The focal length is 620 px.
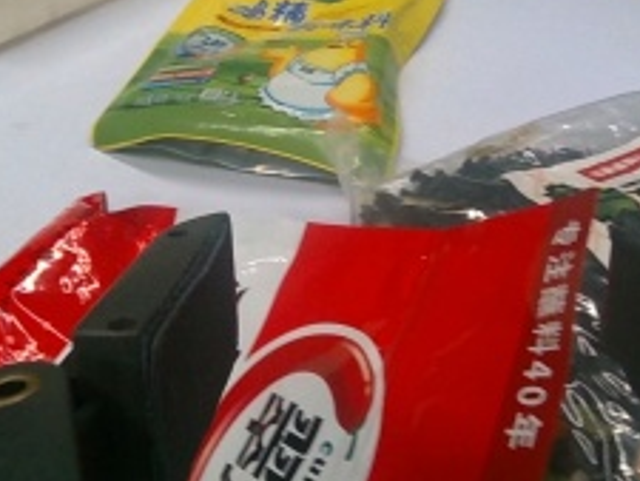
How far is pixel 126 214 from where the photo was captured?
237 mm

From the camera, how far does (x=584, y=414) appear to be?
0.556 feet

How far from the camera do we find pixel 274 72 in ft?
0.981

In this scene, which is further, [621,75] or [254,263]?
[621,75]

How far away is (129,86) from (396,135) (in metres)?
0.138

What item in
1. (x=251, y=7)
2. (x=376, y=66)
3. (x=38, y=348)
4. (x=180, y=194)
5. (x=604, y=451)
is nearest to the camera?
(x=604, y=451)

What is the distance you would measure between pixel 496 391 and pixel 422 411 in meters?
0.019

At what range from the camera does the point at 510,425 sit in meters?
0.121

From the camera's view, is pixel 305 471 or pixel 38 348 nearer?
pixel 305 471

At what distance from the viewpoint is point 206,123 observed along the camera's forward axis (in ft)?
0.912

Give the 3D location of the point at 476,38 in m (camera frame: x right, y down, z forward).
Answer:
(0.094, -0.121, 0.357)

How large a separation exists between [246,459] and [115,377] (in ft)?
0.342

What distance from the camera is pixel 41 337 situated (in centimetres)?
20.5

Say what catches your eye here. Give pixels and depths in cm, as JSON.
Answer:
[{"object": "yellow-green spouted pouch", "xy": [280, 49], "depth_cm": 31.5}, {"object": "red bag", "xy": [337, 408], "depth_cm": 15.6}]

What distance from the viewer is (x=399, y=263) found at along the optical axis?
178 millimetres

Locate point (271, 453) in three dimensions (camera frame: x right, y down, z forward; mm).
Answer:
(-12, 53, 159)

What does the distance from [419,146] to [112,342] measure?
240 millimetres

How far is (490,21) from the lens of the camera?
368 millimetres
